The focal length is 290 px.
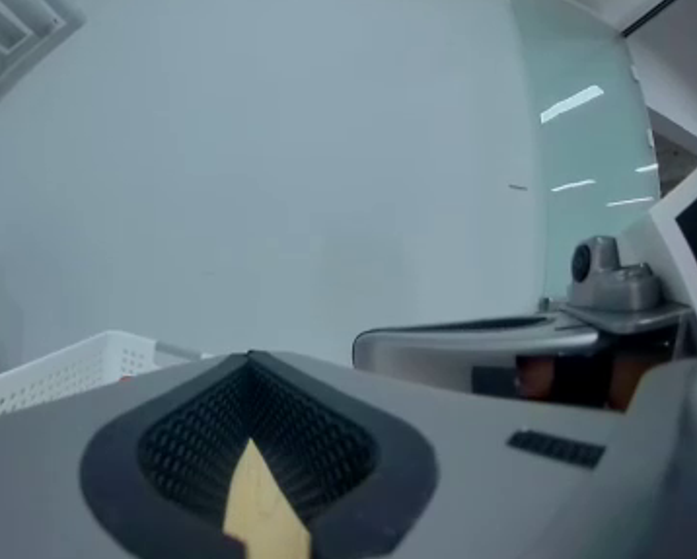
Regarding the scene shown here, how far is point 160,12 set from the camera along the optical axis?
2.232 ft

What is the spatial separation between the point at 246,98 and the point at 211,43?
0.936ft

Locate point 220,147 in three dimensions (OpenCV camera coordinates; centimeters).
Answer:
(-39.6, -42.3, 81.3)

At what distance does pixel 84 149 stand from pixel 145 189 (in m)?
0.32

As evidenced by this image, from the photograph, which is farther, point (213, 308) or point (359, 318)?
point (359, 318)

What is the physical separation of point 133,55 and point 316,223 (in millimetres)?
963

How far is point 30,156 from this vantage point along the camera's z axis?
62.1 centimetres

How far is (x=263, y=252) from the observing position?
0.88 metres

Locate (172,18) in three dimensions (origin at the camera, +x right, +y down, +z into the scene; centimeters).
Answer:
(-61.6, -100.2, 69.9)

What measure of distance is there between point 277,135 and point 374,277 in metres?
0.56

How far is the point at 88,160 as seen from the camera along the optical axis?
0.70m

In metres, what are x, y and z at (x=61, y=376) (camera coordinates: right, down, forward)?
(-0.363, 0.160, 0.276)

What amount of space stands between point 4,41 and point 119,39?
724mm

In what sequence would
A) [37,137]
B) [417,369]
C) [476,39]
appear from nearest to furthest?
[417,369], [37,137], [476,39]

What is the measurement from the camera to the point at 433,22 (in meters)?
0.95

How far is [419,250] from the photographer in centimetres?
99.8

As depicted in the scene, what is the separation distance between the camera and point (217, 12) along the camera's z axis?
0.74m

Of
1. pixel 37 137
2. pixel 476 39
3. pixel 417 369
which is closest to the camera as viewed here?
pixel 417 369

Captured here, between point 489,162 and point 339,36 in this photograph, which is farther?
point 489,162

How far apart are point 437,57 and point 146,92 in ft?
3.66

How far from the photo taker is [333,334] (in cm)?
95.7

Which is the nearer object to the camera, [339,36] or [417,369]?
[417,369]

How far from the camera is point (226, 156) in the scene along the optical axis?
0.82 meters
